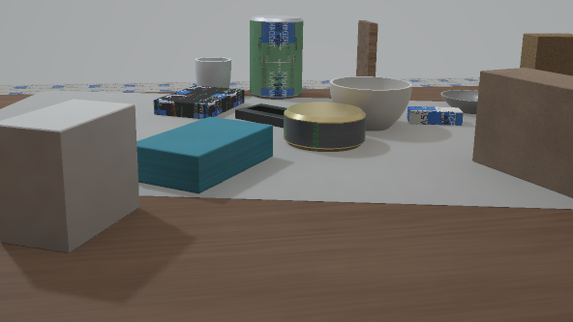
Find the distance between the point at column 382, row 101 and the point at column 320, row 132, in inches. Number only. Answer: 4.0
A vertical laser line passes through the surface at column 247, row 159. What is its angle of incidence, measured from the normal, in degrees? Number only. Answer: 90
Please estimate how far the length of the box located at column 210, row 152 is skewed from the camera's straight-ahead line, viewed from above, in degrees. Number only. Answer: 27
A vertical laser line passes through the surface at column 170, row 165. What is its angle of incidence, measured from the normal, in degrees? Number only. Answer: 90
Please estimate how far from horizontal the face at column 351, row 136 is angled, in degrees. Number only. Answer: 90
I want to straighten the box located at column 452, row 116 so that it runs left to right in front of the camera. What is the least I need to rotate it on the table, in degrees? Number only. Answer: 4
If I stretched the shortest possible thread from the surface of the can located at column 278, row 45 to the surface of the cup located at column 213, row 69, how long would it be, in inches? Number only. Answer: 1.0
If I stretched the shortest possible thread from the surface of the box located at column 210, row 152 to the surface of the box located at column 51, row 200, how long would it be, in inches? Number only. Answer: 1.8
